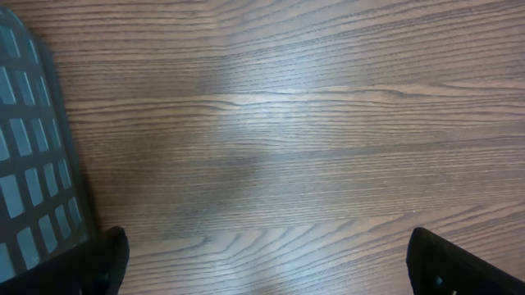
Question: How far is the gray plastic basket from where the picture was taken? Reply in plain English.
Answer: It's about 19.6cm away.

